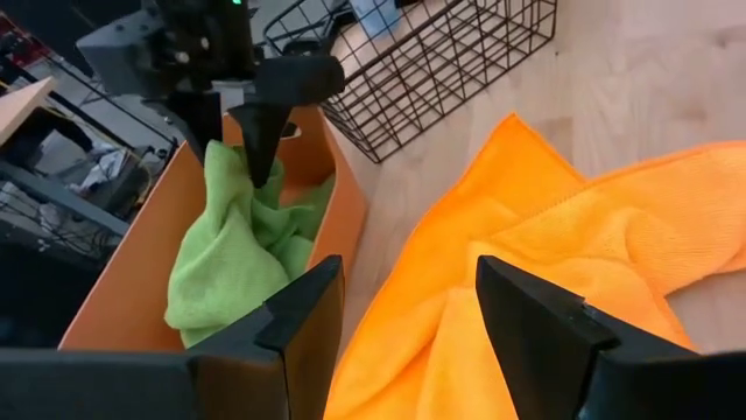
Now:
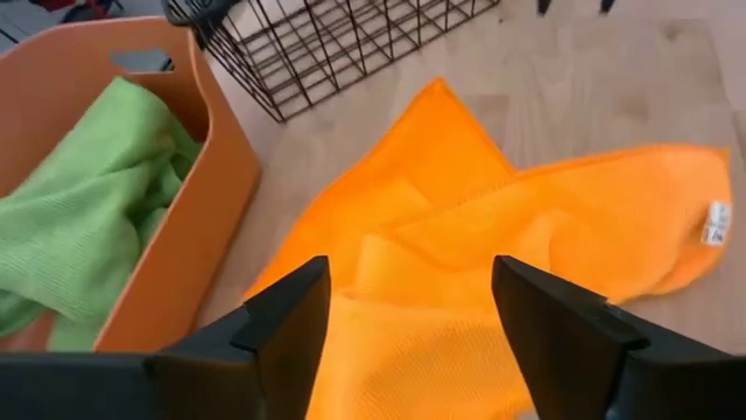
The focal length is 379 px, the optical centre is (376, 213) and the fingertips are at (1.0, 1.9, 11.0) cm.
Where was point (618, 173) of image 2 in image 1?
[677, 172]
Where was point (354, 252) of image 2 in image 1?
[461, 256]
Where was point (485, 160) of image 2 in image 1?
[558, 174]
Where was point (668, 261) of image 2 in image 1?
[735, 243]
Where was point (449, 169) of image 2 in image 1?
[528, 185]
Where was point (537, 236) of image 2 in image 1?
[613, 230]
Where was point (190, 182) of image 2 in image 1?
[329, 213]
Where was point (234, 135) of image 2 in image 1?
[349, 177]
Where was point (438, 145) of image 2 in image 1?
[517, 166]
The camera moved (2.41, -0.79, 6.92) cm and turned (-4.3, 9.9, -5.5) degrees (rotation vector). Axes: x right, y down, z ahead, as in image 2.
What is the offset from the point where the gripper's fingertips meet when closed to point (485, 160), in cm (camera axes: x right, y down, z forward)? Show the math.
Same point in image 1: (558, 174)
Lens distortion: small
With the camera's turn undone = (558, 174) rotated by (4.3, -9.9, 5.5) degrees = (488, 162)
Disparity in x = 488 - 485 = 3 px, too small to triangulate
Depth by eye ~ 26.1 cm
Right of the camera = (x - centre x) * depth / focal length = (485 - 376) * 26.1 / 379 = 7.5 cm
Down from the camera = (y - centre y) * depth / focal length = (160 - 213) * 26.1 / 379 = -3.6 cm
Offset = (right, down, depth) - fingertips = (7.5, -3.6, 26.1) - (1.0, 1.9, 11.0) = (6.5, -5.5, 15.1) cm
Between the fingers? no
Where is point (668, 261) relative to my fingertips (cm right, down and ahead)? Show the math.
Same point in image 1: (735, 243)
Lens distortion: small
With the camera's turn undone = (735, 243) rotated by (4.3, -9.9, 5.5) degrees = (623, 239)
Disparity in x = 623 - 668 = -45 px
Pixels from centre = 623 - 376 = 247 px
Depth = (focal length * move right - pixels from centre * move ahead) / disparity = (379 * 2.41 - 247 * 6.92) / (-45) = (913.39 - 1709.24) / (-45) = -795.85 / (-45) = 17.7 cm
Right of the camera ~ 13.9 cm
Down from the camera ~ 2.3 cm
Offset = (right, down, depth) - fingertips = (13.9, 2.3, 17.7) - (1.0, 1.9, 11.0) = (12.9, 0.4, 6.7) cm
Between the fingers? no
